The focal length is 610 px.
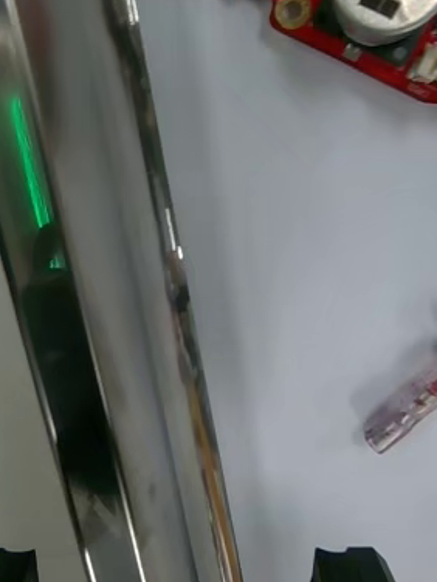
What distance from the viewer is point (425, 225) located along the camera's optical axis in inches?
4.66

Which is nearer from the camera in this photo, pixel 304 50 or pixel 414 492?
pixel 304 50

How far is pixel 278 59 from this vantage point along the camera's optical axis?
108 millimetres

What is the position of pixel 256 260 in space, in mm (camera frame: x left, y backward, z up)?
(-7, -121, 6)

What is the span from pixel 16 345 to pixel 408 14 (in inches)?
3.79

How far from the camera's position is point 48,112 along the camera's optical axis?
0.085 m

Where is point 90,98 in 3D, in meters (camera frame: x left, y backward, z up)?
(0.020, -0.094, 0.030)

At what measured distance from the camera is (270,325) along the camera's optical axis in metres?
0.125

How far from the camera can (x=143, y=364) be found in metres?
0.109

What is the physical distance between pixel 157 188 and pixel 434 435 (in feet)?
0.257

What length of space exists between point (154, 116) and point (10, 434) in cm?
7.7

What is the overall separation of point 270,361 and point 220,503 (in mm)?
36

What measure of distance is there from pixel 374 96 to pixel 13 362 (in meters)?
0.090

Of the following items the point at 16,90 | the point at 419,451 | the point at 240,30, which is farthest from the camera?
the point at 419,451

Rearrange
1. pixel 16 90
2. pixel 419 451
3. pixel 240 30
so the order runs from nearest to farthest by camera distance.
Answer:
pixel 16 90 < pixel 240 30 < pixel 419 451

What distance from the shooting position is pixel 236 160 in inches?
4.50

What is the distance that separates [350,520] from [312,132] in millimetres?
86

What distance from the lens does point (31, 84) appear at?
8.2 centimetres

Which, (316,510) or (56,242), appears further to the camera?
(316,510)

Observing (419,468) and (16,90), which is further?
(419,468)

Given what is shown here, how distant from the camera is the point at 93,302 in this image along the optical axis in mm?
95

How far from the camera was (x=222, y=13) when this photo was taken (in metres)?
0.105

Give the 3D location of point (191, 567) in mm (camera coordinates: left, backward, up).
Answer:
(6, -126, -56)
